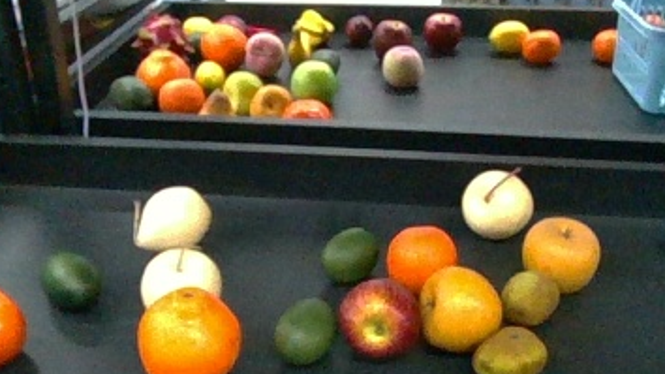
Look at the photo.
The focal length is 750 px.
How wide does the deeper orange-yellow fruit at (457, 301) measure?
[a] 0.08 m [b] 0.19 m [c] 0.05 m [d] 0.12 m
a
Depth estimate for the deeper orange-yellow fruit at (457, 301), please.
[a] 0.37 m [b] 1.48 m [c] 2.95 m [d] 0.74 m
d
